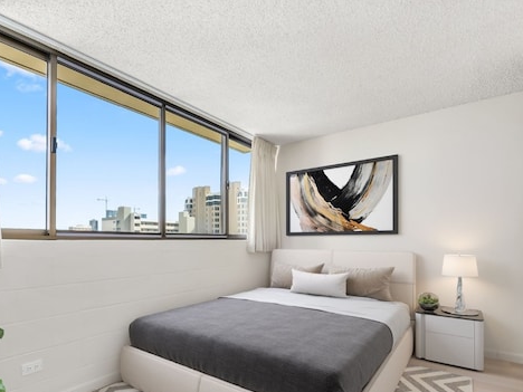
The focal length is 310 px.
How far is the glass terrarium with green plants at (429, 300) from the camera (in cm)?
298.6
